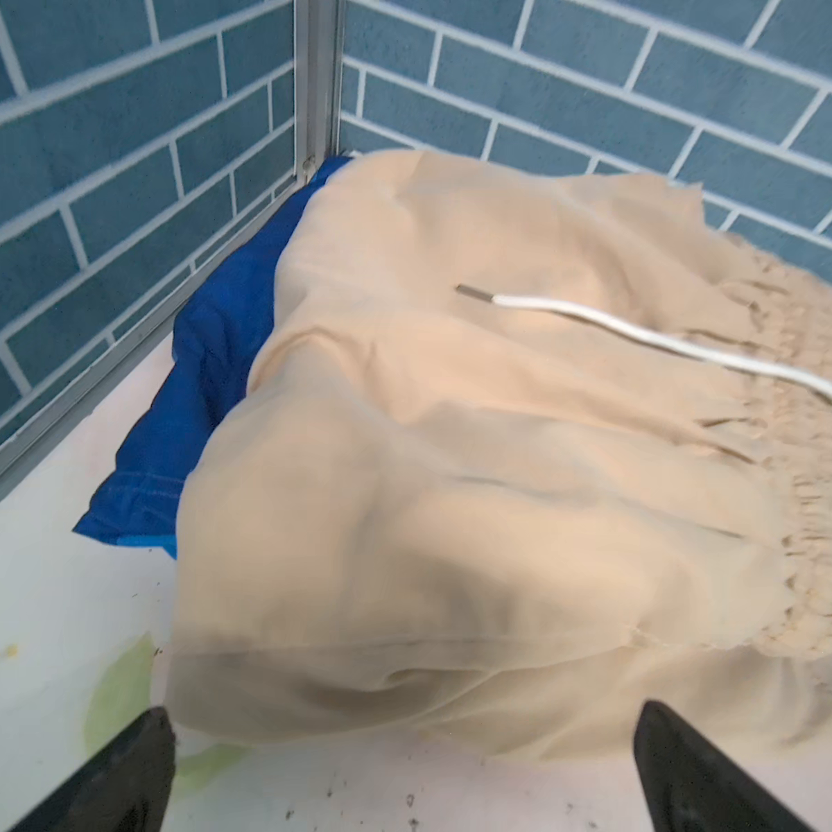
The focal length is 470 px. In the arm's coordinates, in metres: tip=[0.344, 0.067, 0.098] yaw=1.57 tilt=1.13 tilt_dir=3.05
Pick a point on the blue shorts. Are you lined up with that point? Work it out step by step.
Blue shorts: pixel (215, 376)
Spot straight below the gripper: (346, 767)
Error right in the picture ≈ -0.075 m
Error up in the picture ≈ 0.144 m
Picture right, in the arm's axes = (cos(yaw), sin(yaw)) = (cos(1.57), sin(1.57)) = (0.001, 1.000)
Picture up, in the arm's axes = (-sin(yaw), cos(yaw)) = (-1.000, 0.001)
Move = error right × picture right + error up × picture up = -0.075 × (0.001, 1.000) + 0.144 × (-1.000, 0.001) = (-0.144, -0.075) m
Goal = tip + move = (0.344, 0.067) + (-0.144, -0.075) = (0.200, -0.008) m
Length of the move = √((-0.144)² + (-0.075)²) = 0.162 m
Lined up (within 0.02 m)? 0.162 ≥ 0.02, so no
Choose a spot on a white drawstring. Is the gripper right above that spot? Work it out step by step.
White drawstring: pixel (652, 338)
Spot straight below the gripper: (346, 767)
Error right in the picture ≈ 0.122 m
Error up in the picture ≈ 0.150 m
Picture right, in the arm's axes = (cos(yaw), sin(yaw)) = (cos(1.57), sin(1.57)) = (0.001, 1.000)
Picture up, in the arm's axes = (-sin(yaw), cos(yaw)) = (-1.000, 0.001)
Move = error right × picture right + error up × picture up = 0.122 × (0.001, 1.000) + 0.150 × (-1.000, 0.001) = (-0.150, 0.122) m
Goal = tip + move = (0.344, 0.067) + (-0.150, 0.122) = (0.194, 0.189) m
Length of the move = √((-0.150)² + 0.122²) = 0.193 m
Lined up (within 0.02 m)? 0.193 ≥ 0.02, so no
